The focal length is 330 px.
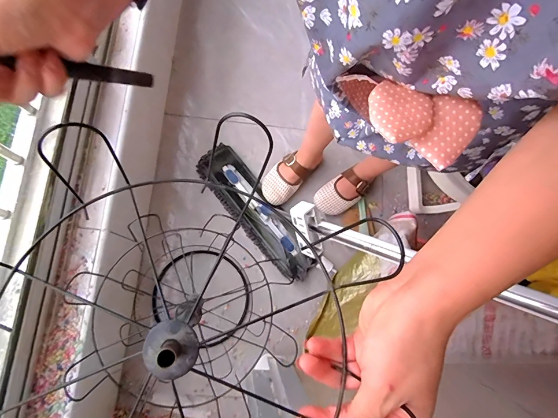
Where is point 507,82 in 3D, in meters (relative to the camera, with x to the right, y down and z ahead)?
(0.153, -0.085, 0.225)

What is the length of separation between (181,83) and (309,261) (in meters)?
0.687

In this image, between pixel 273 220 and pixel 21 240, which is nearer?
pixel 21 240

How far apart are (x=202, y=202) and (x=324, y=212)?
36.8cm

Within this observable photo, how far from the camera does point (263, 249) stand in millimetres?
940

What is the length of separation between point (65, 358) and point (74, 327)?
5.5 cm

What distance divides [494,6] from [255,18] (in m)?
1.074

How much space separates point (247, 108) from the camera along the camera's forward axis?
1040 millimetres

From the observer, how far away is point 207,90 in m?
1.046

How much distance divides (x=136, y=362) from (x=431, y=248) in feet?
2.980

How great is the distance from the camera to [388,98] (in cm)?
29.3

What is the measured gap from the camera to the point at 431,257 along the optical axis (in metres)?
0.227

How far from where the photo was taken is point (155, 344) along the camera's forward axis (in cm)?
23.8

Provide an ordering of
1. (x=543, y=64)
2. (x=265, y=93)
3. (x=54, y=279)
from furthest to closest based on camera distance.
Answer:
(x=265, y=93) > (x=54, y=279) > (x=543, y=64)

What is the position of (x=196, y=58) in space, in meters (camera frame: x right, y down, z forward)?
(-0.268, -0.488, 1.054)

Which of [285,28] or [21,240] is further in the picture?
[285,28]

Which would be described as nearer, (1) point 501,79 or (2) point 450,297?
(2) point 450,297

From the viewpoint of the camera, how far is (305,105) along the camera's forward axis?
1056 mm

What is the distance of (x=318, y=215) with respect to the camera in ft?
2.564

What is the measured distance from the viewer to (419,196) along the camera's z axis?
1.029 metres

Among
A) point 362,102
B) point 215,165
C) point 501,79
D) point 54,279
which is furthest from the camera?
point 215,165

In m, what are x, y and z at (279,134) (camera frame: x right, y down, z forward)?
(0.000, -0.232, 1.021)

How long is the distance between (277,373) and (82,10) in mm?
550
